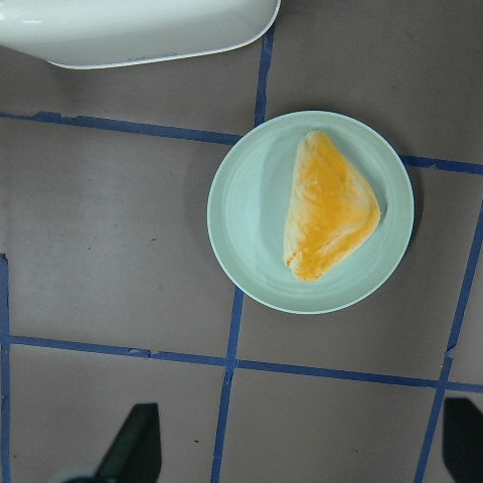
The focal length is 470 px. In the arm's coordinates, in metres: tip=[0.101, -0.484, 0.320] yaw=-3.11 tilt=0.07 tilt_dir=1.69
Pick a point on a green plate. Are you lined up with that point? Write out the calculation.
Green plate: pixel (240, 252)
Going straight down, the gripper lands at: (273, 241)
Error right in the picture ≈ -0.033 m
Error up in the picture ≈ -0.010 m
Picture right, in the arm's axes = (cos(yaw), sin(yaw)) = (cos(-3.11), sin(-3.11)) = (-1.000, -0.032)
Picture up, in the arm's axes = (-sin(yaw), cos(yaw)) = (0.032, -1.000)
Move = error right × picture right + error up × picture up = -0.033 × (-1.000, -0.032) + (-0.010) × (0.032, -1.000) = (0.033, 0.011) m
New position = tip + move = (0.101, -0.484) + (0.033, 0.011) = (0.134, -0.473) m
Distance to move = √(0.033² + 0.011²) = 0.035 m
Lined up (within 0.02 m)? 0.035 ≥ 0.02, so no
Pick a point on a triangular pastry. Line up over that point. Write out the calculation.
Triangular pastry: pixel (328, 206)
Going straight down, the gripper lands at: (273, 241)
Error right in the picture ≈ 0.049 m
Error up in the picture ≈ 0.038 m
Picture right, in the arm's axes = (cos(yaw), sin(yaw)) = (cos(-3.11), sin(-3.11)) = (-1.000, -0.032)
Picture up, in the arm's axes = (-sin(yaw), cos(yaw)) = (0.032, -1.000)
Move = error right × picture right + error up × picture up = 0.049 × (-1.000, -0.032) + 0.038 × (0.032, -1.000) = (-0.048, -0.040) m
New position = tip + move = (0.101, -0.484) + (-0.048, -0.040) = (0.053, -0.524) m
Distance to move = √((-0.048)² + (-0.040)²) = 0.062 m
Lined up to begin with (within 0.02 m)? 0.062 ≥ 0.02, so no
